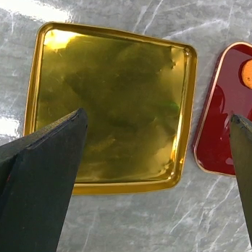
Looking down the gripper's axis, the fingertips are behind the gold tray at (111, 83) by 12 cm.
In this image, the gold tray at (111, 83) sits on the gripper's left.
